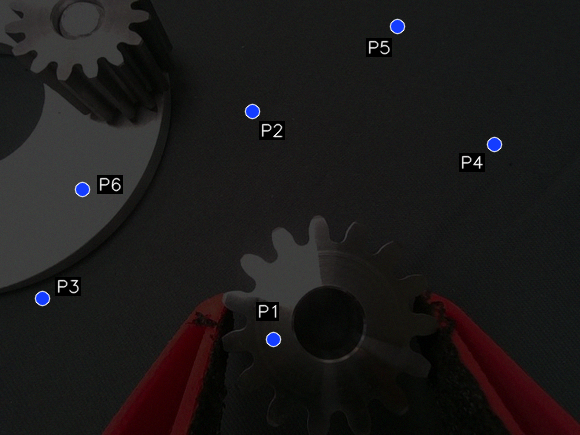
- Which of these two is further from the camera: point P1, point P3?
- point P3
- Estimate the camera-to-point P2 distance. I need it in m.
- about 0.134 metres
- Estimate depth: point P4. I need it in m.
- about 0.134 metres
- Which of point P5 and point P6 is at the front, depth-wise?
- point P6
